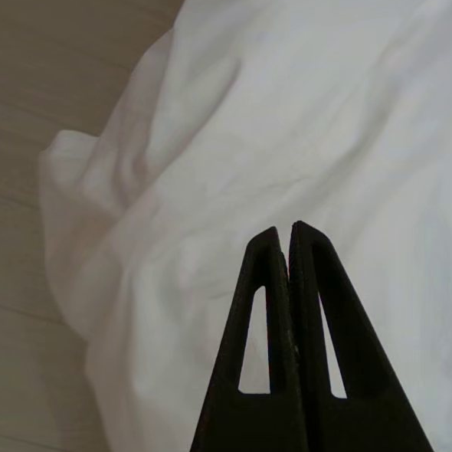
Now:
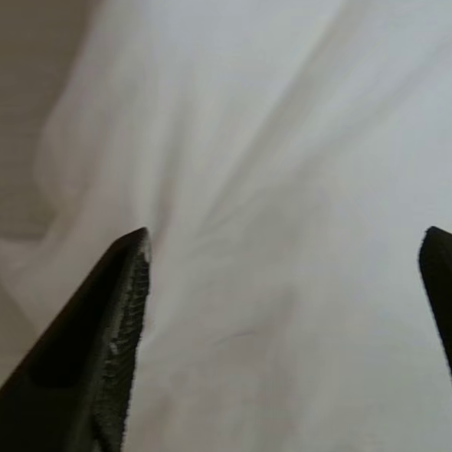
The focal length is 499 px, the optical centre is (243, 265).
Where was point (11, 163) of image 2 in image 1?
[45, 143]
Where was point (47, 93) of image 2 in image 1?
[94, 93]
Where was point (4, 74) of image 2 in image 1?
[62, 68]
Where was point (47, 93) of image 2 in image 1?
[94, 92]
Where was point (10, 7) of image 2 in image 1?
[83, 14]
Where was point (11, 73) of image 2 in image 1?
[68, 68]
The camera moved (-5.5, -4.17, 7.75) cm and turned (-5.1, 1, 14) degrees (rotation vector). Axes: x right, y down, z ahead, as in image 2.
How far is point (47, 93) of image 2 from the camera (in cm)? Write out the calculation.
Same point in image 1: (94, 93)
Lens distortion: small
Without the rotation = (94, 93) rotated by (5.1, -1, -14) degrees = (35, 85)
Shift in x = 35 - 47 = -12 px
Pixels from centre = 35 - 243 = -208 px
Depth = (focal length * move right - pixels from centre * move ahead) / shift = (499 * (-5.5) - (-208) * 7.75) / (-12) = (-2744.5 - (-1612)) / (-12) = -1132.5 / (-12) = 94.4 cm
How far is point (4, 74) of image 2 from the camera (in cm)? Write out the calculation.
Same point in image 1: (62, 68)
Lens distortion: small
Without the rotation = (62, 68) rotated by (5.1, -1, -14) degrees = (-4, 67)
Shift in x = -4 - 4 = -8 px, too small to triangulate
Depth by eye ≈ 92.9 cm
